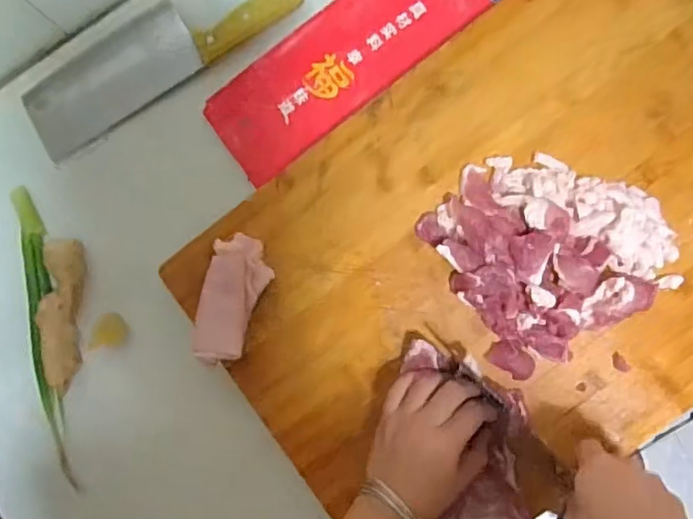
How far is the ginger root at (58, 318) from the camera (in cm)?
56.0
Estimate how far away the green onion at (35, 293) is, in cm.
56.3
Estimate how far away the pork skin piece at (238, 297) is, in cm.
52.2
